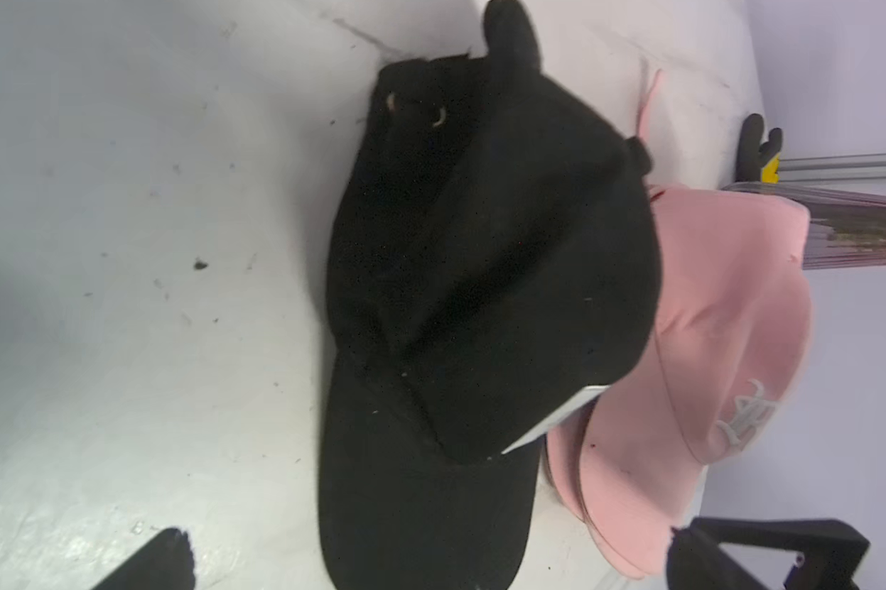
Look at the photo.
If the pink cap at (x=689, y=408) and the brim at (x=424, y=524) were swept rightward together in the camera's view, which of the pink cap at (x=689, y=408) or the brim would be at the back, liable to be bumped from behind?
the brim
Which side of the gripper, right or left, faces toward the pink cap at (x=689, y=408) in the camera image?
right
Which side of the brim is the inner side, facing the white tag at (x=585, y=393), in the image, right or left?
right
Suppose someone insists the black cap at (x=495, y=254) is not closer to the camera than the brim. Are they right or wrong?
wrong
